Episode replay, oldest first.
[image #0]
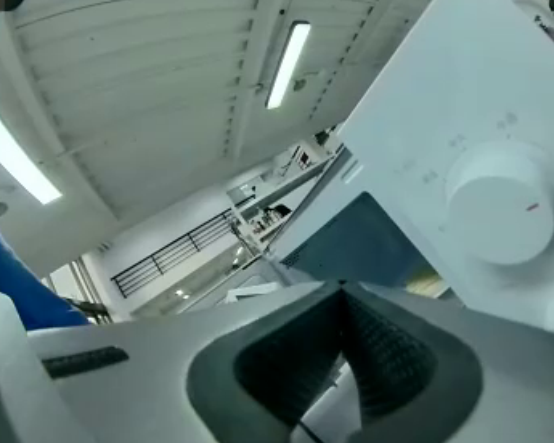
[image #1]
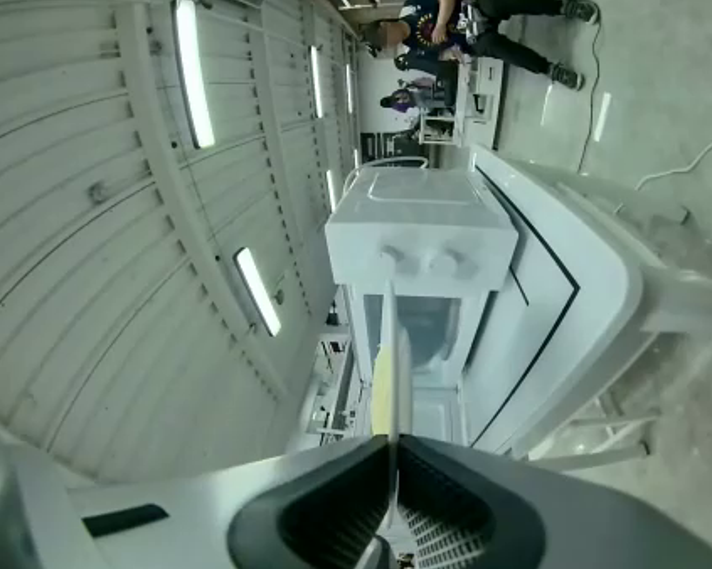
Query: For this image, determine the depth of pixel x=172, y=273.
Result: 191 centimetres.
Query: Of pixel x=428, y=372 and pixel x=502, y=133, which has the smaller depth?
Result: Pixel x=428, y=372.
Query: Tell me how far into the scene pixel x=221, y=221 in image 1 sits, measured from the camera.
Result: 249 centimetres.
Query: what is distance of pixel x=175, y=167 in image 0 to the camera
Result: 323 centimetres.
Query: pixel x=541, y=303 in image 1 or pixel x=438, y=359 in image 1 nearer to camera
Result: Pixel x=541, y=303 in image 1.
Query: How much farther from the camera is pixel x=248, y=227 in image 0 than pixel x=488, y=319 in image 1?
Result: 259 centimetres.
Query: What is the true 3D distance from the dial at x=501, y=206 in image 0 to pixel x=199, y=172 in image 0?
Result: 383 centimetres.
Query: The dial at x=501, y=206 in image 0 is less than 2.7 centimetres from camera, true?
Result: No.
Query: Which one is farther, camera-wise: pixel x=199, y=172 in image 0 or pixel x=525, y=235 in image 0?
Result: Pixel x=199, y=172 in image 0.
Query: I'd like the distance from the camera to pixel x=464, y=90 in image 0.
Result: 5 centimetres.
